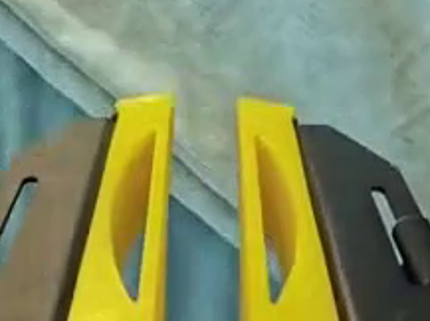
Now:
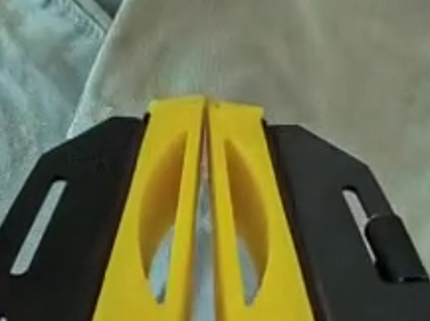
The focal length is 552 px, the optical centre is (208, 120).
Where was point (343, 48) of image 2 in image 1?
out of view
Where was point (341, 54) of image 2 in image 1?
out of view
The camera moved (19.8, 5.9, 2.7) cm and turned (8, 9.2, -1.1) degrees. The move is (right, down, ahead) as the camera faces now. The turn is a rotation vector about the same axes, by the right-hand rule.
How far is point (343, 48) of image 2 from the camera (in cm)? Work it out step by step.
Match in image 1: out of view, so can't triangulate
Depth by eye ≈ 35.1 cm
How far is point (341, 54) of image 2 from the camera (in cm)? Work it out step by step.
Match in image 1: out of view, so can't triangulate
Depth by eye ≈ 35.0 cm
